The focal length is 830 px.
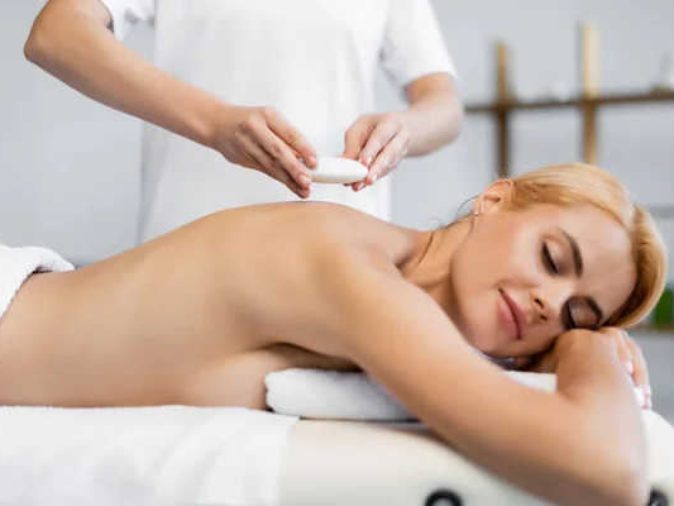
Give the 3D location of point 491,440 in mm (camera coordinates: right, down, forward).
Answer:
(149, 181, 806)

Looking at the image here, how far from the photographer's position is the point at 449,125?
65.4 inches

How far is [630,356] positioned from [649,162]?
8.66 ft

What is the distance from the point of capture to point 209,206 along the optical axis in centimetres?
158

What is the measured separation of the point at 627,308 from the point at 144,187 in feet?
3.12

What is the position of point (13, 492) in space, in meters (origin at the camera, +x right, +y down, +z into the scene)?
(-0.35, 0.26, 0.89)

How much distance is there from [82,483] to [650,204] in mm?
3158

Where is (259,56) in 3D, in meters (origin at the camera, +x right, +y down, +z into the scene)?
(-0.15, -0.38, 1.61)

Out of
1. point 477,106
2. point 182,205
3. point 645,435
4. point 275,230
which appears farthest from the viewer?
point 477,106

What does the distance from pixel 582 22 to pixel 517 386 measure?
3.19 meters

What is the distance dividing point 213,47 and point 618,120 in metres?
2.47

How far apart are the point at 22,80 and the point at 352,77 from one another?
6.40 feet

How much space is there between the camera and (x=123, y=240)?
139 inches

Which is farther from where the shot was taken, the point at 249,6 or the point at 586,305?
the point at 249,6

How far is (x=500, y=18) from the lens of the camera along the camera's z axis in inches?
149

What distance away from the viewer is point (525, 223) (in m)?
1.16

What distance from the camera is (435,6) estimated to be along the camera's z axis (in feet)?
12.5

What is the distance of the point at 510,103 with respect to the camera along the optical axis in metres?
3.61

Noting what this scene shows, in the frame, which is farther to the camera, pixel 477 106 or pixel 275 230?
pixel 477 106

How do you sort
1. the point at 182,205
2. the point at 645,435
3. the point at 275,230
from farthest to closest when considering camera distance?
the point at 182,205 > the point at 275,230 > the point at 645,435

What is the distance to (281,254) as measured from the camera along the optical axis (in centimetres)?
102

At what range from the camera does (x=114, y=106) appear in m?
1.41

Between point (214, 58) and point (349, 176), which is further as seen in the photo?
point (214, 58)
